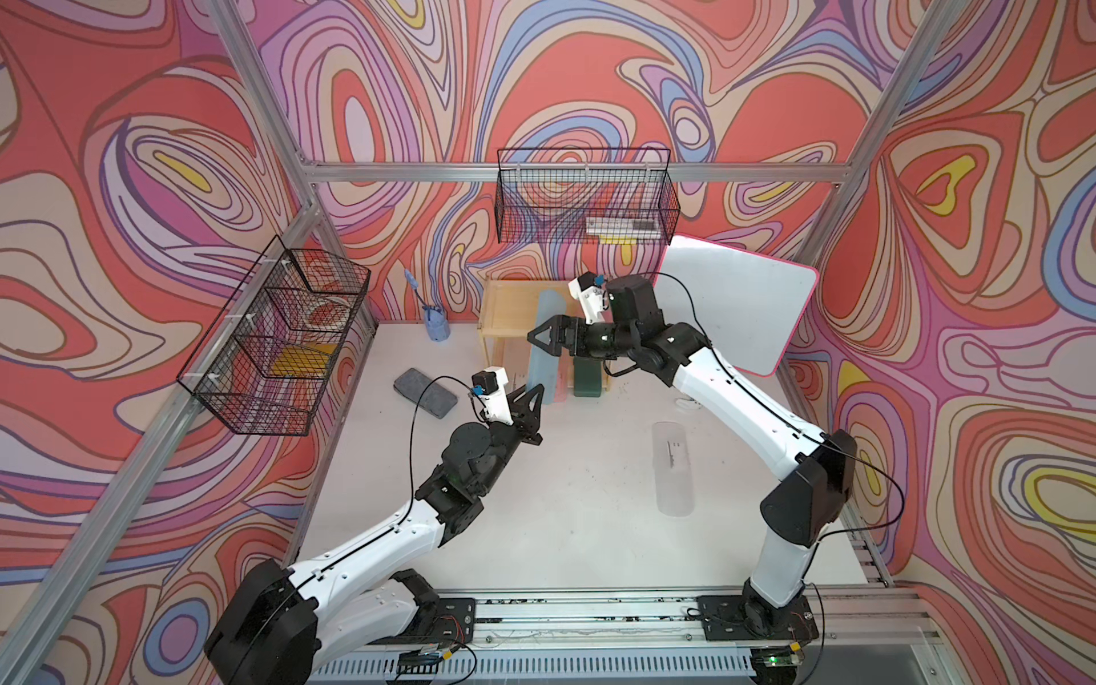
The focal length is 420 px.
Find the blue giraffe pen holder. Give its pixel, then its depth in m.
(438, 327), 1.147 m
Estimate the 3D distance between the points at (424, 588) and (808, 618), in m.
0.671
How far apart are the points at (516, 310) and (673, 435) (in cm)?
47.2
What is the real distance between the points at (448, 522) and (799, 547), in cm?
44.1
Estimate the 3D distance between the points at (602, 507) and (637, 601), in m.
0.181
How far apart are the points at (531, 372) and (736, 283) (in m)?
0.545
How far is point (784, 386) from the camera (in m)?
1.102
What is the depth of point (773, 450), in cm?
48.7
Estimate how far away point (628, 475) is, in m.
0.934
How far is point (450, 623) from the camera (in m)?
0.739
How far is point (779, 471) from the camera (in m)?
0.486
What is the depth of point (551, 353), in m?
0.674
